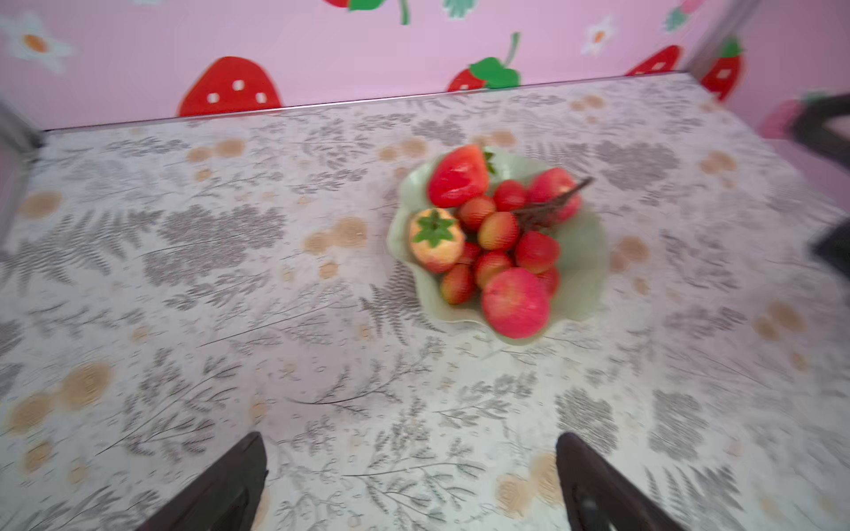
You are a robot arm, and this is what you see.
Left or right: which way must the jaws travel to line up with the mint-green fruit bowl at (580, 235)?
right
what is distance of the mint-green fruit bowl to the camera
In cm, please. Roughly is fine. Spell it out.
thirty-two centimetres
